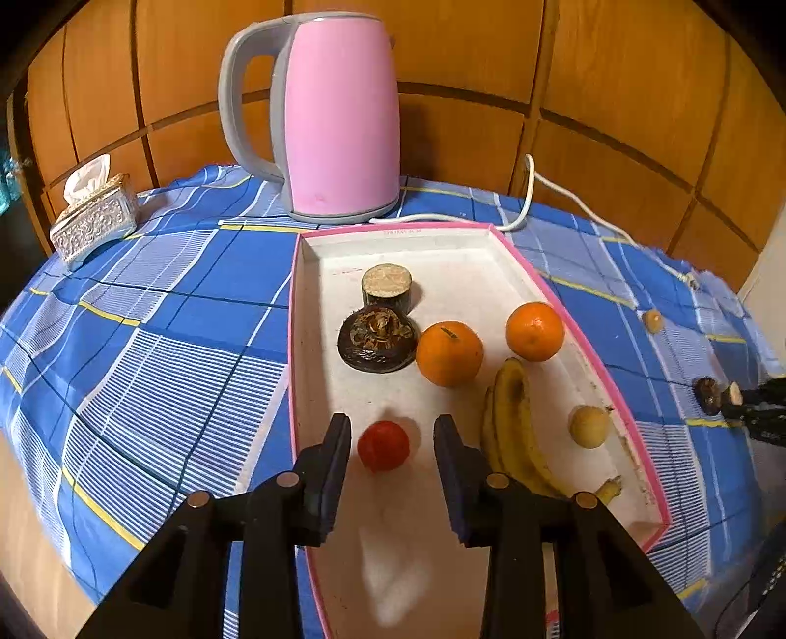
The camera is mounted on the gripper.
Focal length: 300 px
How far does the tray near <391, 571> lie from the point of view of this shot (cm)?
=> 11.5 cm.
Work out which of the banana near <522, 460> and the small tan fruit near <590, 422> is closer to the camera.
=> The banana.
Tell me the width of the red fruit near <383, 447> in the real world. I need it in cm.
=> 2.5 cm.
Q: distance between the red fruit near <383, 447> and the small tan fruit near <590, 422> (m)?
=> 0.124 m.
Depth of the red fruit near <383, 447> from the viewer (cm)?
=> 13.6 cm.
